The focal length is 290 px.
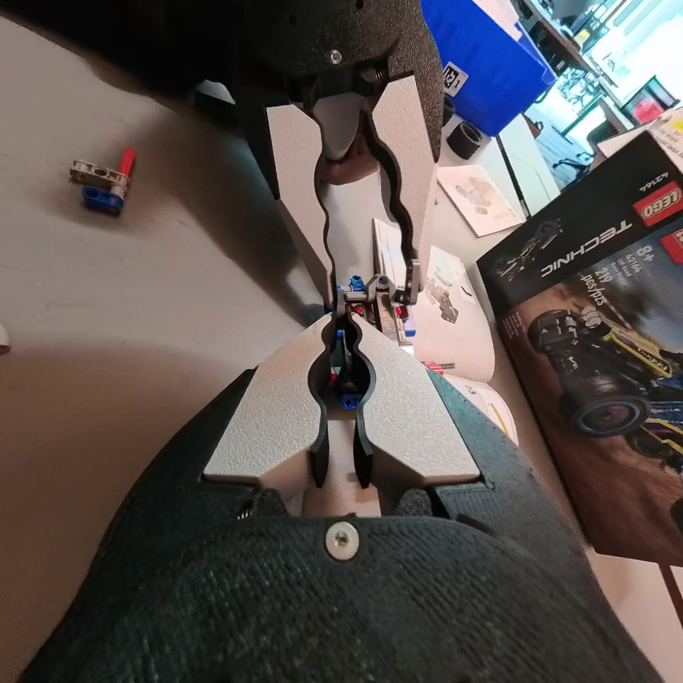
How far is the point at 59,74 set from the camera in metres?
0.17

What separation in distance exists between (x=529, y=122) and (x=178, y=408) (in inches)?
159.92

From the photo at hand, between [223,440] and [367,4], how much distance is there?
18.9 cm

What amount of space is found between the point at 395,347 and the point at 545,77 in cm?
59.9

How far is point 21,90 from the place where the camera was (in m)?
0.15

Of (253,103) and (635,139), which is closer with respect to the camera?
(253,103)

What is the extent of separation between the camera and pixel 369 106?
0.16 m

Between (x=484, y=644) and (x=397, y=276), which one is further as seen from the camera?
(x=397, y=276)

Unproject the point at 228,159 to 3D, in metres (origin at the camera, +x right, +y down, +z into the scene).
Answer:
(-0.080, -0.130, 0.204)

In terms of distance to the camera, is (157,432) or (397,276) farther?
(397,276)

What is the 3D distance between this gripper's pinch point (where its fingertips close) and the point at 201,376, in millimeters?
76

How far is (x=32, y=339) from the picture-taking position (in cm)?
11.5

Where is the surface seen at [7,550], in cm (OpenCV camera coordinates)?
(-10.6, 6.7, 9.1)

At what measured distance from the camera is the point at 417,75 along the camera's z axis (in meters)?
0.14

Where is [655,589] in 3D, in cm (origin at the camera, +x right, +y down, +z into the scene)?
(24.6, 19.5, 22.5)

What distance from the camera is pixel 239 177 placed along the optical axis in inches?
7.95

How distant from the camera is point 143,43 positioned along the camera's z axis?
183mm

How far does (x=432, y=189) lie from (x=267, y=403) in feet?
0.45

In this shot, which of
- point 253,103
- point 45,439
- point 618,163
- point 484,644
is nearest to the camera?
point 484,644

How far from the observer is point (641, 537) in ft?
0.60

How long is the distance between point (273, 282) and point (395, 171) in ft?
0.30

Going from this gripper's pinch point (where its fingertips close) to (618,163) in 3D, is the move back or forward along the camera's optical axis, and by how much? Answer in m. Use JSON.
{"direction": "forward", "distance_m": 0.048}

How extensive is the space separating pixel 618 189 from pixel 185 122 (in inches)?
11.98

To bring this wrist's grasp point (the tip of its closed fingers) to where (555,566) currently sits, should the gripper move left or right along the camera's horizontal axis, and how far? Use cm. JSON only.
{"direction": "right", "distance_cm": 3.7}

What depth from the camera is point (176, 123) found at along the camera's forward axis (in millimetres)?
196

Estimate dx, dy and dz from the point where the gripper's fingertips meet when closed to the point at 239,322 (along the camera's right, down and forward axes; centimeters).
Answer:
(-5.6, 0.4, 0.6)

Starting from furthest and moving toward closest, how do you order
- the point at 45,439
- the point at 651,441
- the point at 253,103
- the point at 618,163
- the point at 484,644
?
1. the point at 618,163
2. the point at 651,441
3. the point at 253,103
4. the point at 45,439
5. the point at 484,644
